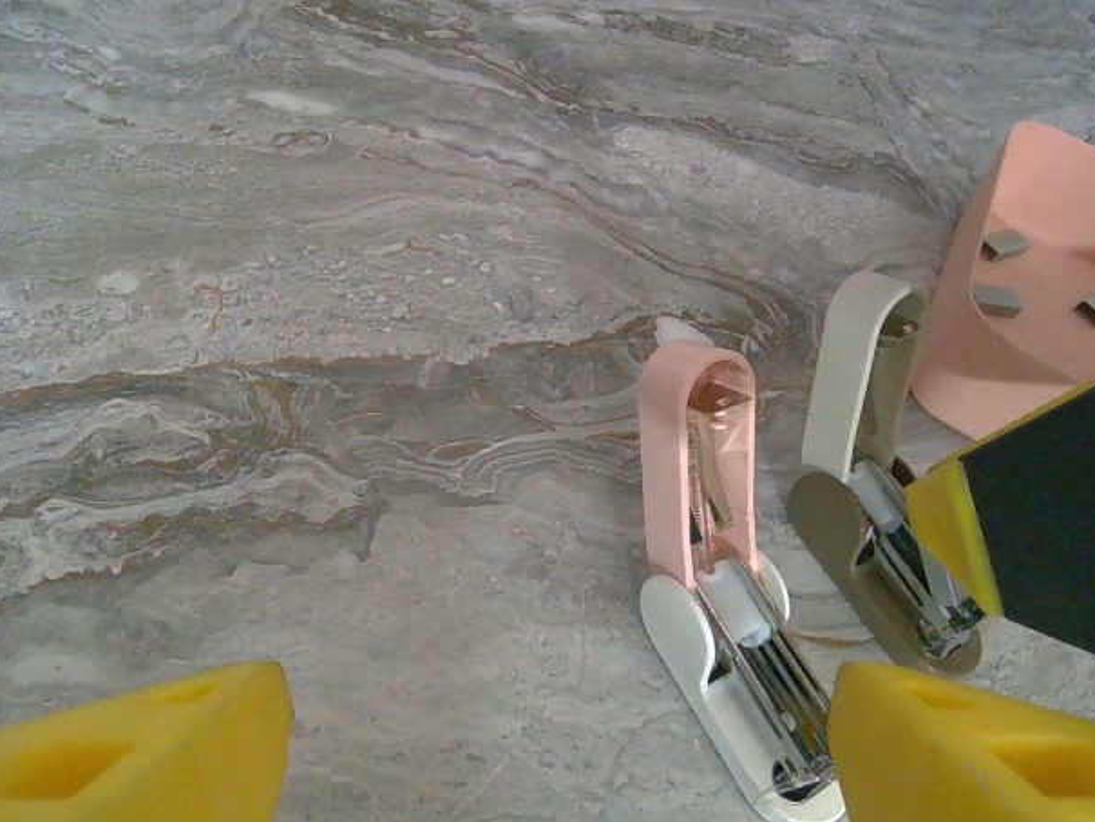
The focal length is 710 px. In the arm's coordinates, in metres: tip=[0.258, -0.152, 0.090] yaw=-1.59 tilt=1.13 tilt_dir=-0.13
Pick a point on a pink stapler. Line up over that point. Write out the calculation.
Pink stapler: at (715, 605)
Spot straight below the gripper: (483, 813)
Gap right in the picture ≈ 0.050 m
Gap up in the picture ≈ 0.043 m
Picture right, in the arm's axes = (cos(yaw), sin(yaw)) = (cos(-1.59), sin(-1.59)) = (-0.019, -1.000)
Picture up, in the arm's axes = (-sin(yaw), cos(yaw)) = (1.000, -0.019)
Move = gap right × picture right + gap up × picture up = 0.050 × (-0.019, -1.000) + 0.043 × (1.000, -0.019) = (0.042, -0.051) m
New position = tip + move = (0.258, -0.152) + (0.042, -0.051) = (0.300, -0.203) m
Distance to move = √(0.042² + (-0.051)²) = 0.066 m
Lined up to begin with (within 0.02 m)? 0.066 ≥ 0.02, so no
